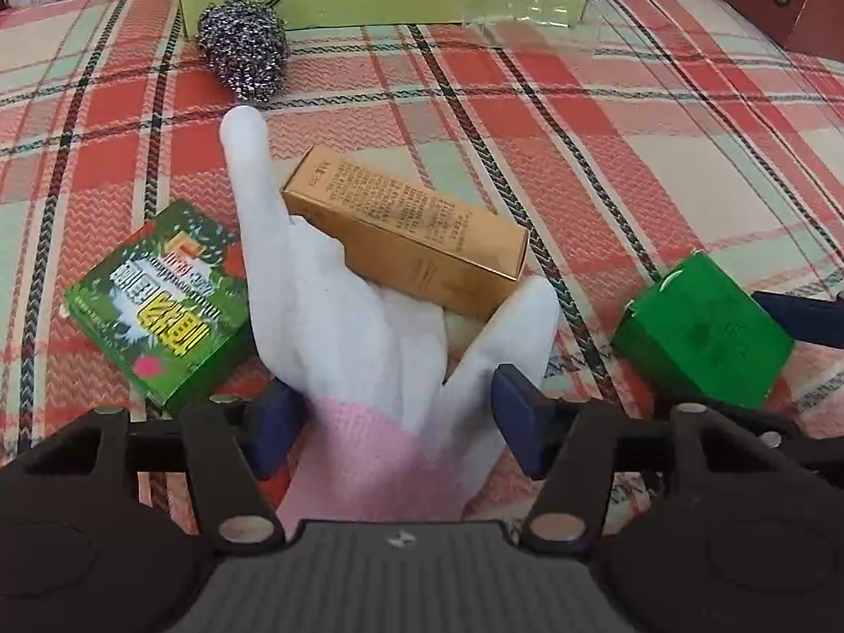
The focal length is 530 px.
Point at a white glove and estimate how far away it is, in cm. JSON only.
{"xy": [337, 321], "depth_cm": 13.1}
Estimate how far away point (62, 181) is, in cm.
20.9
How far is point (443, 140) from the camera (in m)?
0.250
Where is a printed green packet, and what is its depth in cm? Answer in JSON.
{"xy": [164, 310], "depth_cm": 15.6}
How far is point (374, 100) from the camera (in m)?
0.266
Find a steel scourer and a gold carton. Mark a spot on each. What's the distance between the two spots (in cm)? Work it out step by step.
Steel scourer: pixel (245, 48), depth: about 23.4 cm
Gold carton: pixel (408, 243), depth: about 16.5 cm
Offset across the image: about 12.2 cm
Depth offset = 23.4 - 16.5 = 6.9 cm
Distance = sqrt(offset across the image^2 + depth offset^2) = sqrt(12.2^2 + 6.9^2) = 14.0 cm
